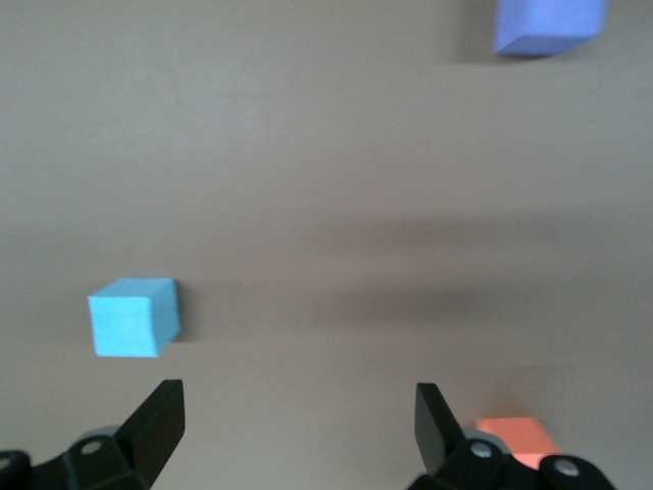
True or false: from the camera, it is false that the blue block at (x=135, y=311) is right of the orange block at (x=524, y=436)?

true

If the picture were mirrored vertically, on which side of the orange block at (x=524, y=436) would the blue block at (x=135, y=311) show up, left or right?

left

